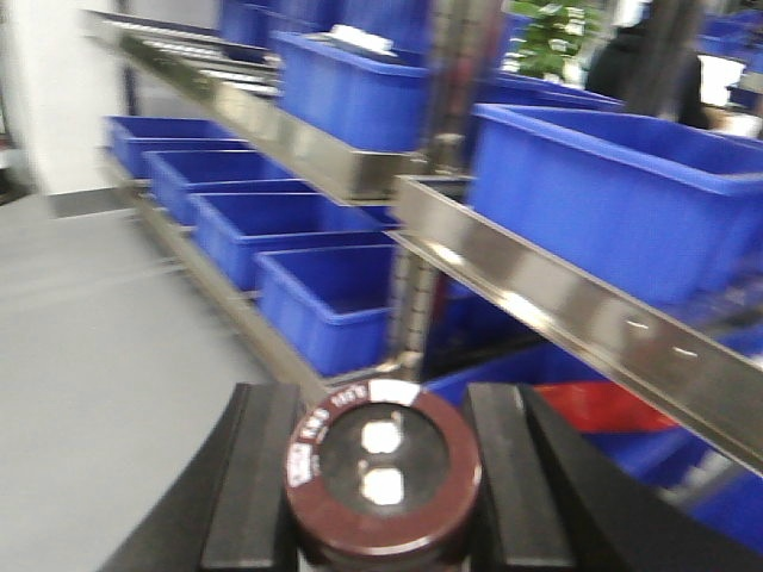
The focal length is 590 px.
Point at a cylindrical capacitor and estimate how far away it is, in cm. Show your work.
Pixel: (383, 476)
Endpoints: (285, 475), (481, 475)
Apparent size = 481 - 285 = 196 px
Physical size ≈ 3.1 cm
Distance = focal length × physical size / apparent size = 590 × 3.1 / 196 = 9.3 cm
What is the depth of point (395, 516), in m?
0.091
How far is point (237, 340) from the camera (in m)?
2.040
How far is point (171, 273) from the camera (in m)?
2.396
